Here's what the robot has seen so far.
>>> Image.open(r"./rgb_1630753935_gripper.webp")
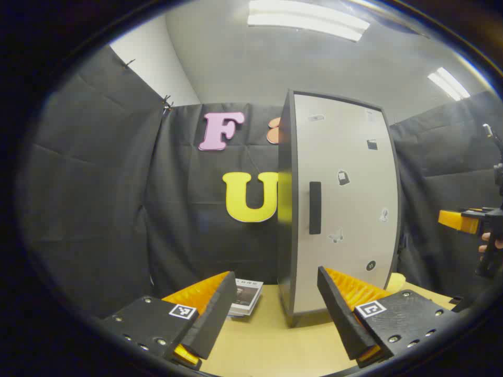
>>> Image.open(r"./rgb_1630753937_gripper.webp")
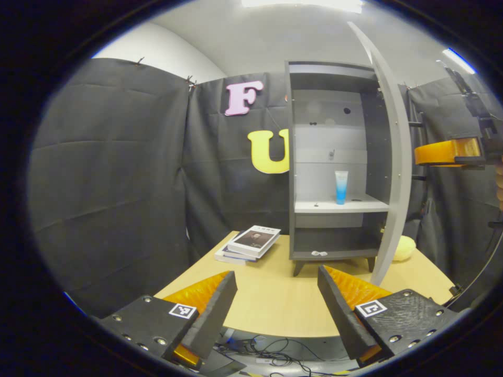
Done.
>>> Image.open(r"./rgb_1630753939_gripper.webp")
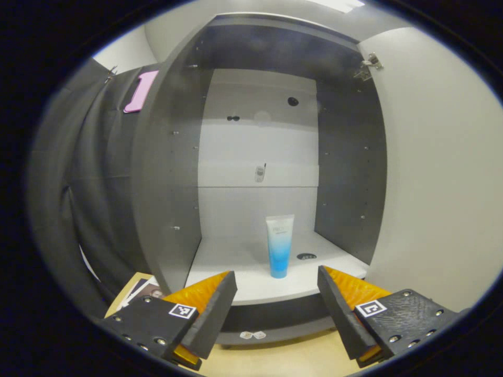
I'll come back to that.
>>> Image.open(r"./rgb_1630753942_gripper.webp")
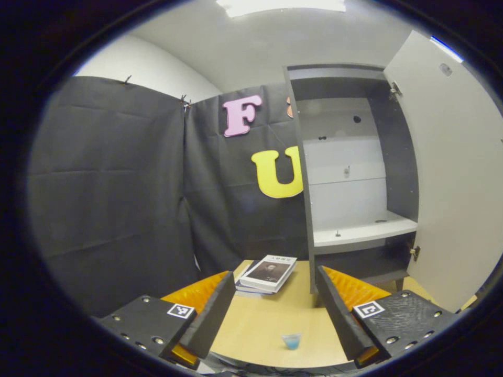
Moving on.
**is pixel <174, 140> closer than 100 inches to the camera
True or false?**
true

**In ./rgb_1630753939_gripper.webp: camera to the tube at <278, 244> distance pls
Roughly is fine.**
approx. 10 inches

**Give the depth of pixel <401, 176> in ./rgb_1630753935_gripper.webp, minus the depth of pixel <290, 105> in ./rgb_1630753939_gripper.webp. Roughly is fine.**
11 inches

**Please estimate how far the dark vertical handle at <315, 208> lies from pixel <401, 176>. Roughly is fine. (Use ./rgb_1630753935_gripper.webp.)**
approx. 36 inches

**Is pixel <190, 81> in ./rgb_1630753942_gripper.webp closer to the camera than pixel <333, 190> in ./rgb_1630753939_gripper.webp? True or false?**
false

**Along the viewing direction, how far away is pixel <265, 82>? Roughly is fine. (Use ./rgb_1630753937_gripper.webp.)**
approx. 40 inches

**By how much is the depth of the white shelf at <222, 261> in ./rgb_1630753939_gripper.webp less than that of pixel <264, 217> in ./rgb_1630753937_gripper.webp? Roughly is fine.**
31 inches

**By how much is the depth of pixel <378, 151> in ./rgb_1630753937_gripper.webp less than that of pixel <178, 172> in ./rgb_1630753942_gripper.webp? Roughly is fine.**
21 inches

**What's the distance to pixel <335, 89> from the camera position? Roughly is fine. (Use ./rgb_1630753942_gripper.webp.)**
approx. 21 inches

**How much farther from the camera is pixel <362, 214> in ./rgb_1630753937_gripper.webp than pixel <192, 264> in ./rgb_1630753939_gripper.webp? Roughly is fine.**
16 inches

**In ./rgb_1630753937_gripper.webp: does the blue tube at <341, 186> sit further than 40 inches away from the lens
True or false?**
false

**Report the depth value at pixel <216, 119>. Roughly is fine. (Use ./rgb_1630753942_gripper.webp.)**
approx. 43 inches

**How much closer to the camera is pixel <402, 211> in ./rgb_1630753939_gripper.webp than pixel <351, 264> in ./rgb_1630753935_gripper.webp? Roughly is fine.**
9 inches

